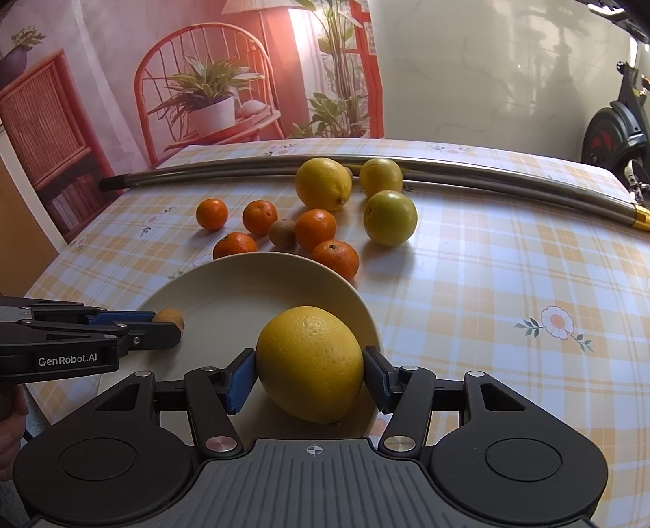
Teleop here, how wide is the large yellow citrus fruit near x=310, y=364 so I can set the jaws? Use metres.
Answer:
Approximately 0.049 m.
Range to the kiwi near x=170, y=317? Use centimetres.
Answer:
Approximately 20.8 cm.
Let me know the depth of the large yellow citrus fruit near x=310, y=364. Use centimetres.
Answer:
Approximately 11.7 cm.
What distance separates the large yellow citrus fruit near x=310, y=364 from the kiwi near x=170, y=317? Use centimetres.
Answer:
Approximately 13.9 cm.
